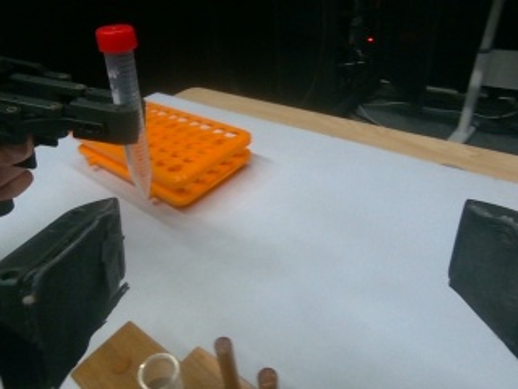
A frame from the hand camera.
How wide is the red screw cap, for grasping purposes?
Answer:
It measures about 2.2 cm.
what depth is the red screw cap at
Answer:
The depth is 20.1 cm.
